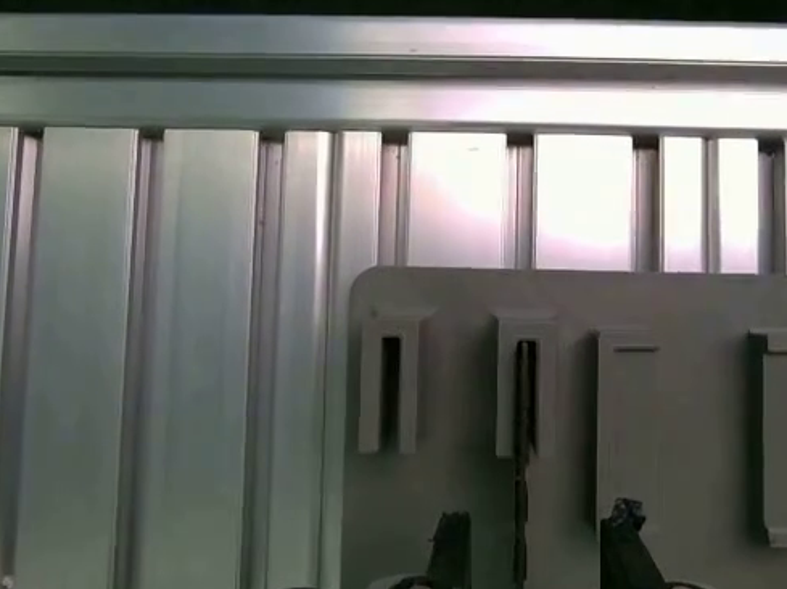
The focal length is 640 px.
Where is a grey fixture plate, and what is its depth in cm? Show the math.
Pixel: (723, 401)
Endpoints: (664, 568), (671, 275)
Apparent size = √((671 − 664)² + (568 − 275)²) = 293 px
Physical size ≈ 8.6 cm
Depth = focal length × physical size ÷ apparent size = 640 × 8.6 ÷ 293 = 18.8 cm
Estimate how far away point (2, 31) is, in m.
0.202
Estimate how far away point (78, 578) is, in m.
0.194
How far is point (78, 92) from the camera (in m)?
0.203
